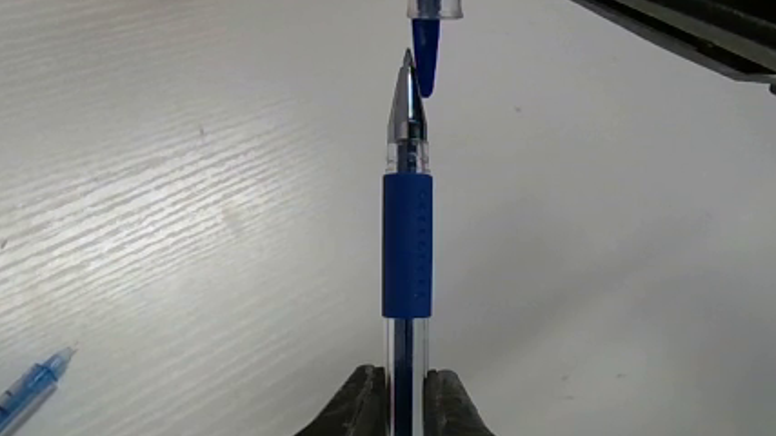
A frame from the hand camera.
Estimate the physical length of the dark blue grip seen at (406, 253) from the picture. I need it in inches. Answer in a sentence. The true length of the dark blue grip seen at (406, 253), not its pixel size, is 1.1 in.
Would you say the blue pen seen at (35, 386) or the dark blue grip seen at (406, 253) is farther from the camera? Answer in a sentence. In this photo, of the blue pen seen at (35, 386) and the dark blue grip seen at (406, 253), the more distant one is the blue pen.
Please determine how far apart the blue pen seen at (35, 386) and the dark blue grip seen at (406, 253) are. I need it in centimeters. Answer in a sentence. The distance separating the blue pen seen at (35, 386) and the dark blue grip seen at (406, 253) is roughly 15.8 cm.
